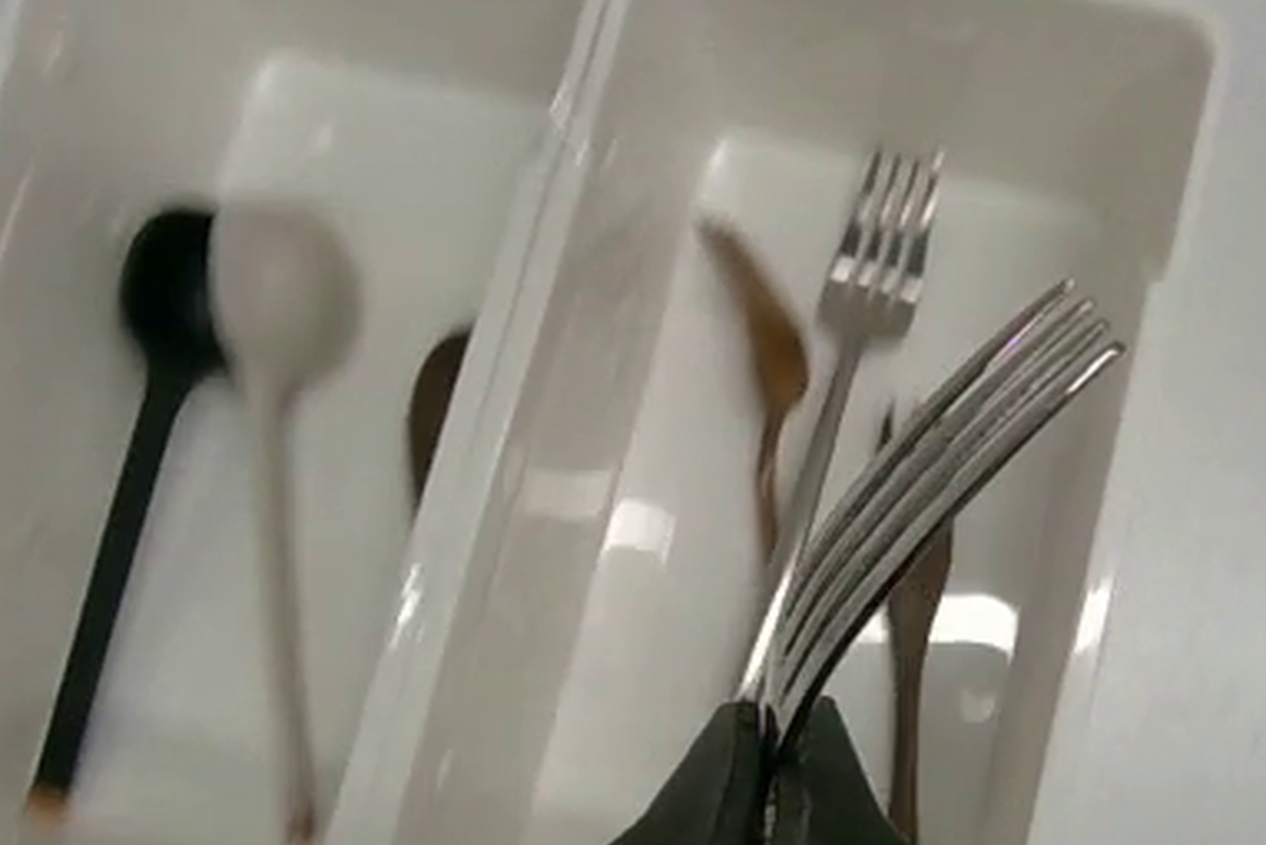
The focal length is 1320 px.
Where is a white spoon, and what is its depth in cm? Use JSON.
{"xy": [280, 270], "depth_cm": 34.6}
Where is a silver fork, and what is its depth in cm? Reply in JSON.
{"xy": [876, 270], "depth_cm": 37.7}
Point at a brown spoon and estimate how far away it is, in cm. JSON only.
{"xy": [773, 333], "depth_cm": 37.3}
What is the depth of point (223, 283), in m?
0.340
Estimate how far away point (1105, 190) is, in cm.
36.4
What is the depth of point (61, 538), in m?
0.357
